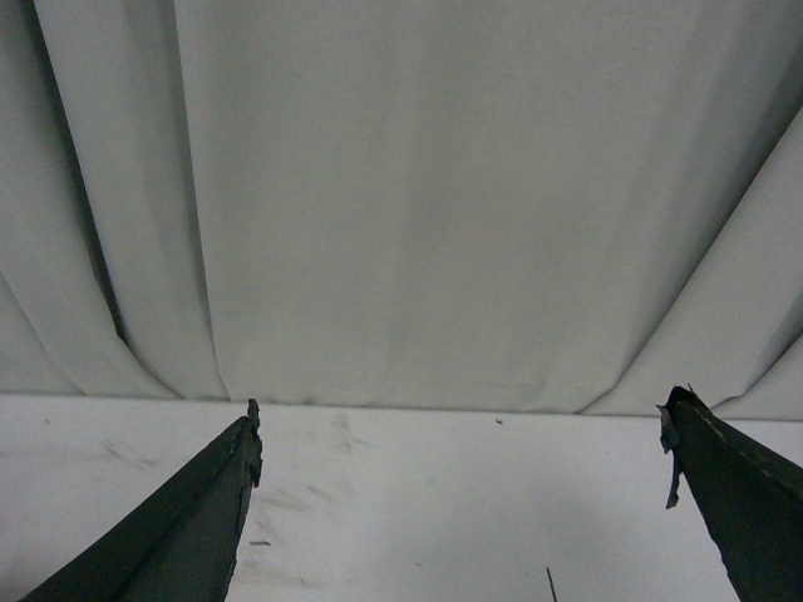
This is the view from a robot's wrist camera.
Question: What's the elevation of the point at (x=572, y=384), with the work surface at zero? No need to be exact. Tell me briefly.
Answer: Measured up from the work surface, the point at (x=572, y=384) is at 0.06 m.

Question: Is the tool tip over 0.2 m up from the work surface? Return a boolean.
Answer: True.

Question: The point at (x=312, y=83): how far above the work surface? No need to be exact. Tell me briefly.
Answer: The point at (x=312, y=83) is 0.29 m above the work surface.

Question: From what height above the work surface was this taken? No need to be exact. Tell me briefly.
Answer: The lens's height over the work surface is 0.36 m.

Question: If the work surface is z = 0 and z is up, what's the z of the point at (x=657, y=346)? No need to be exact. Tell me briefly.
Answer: Measured up from the work surface, the point at (x=657, y=346) is at 0.12 m.

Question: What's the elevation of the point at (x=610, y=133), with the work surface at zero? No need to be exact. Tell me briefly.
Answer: Measured up from the work surface, the point at (x=610, y=133) is at 0.28 m.

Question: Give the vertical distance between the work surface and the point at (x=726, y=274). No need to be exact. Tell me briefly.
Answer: Measured up from the work surface, the point at (x=726, y=274) is at 0.19 m.

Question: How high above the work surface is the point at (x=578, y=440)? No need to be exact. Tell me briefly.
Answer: Measured up from the work surface, the point at (x=578, y=440) is at 0.00 m.

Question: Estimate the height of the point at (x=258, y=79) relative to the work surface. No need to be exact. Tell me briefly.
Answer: The point at (x=258, y=79) is 0.29 m above the work surface.

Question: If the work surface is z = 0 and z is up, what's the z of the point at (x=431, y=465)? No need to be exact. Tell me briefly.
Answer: Relative to the work surface, the height of the point at (x=431, y=465) is 0.00 m.

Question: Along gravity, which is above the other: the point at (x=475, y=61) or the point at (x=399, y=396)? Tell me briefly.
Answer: Of the point at (x=475, y=61) and the point at (x=399, y=396), the point at (x=475, y=61) is higher.

